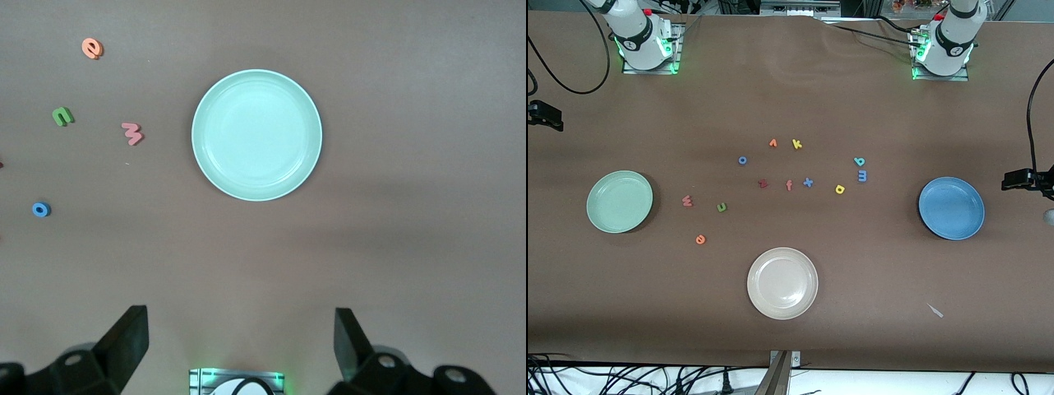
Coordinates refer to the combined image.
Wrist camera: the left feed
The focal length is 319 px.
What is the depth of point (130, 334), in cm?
13.0
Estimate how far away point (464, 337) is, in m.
0.619
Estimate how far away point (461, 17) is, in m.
0.457
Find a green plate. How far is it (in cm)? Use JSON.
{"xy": [256, 135], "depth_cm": 50.1}
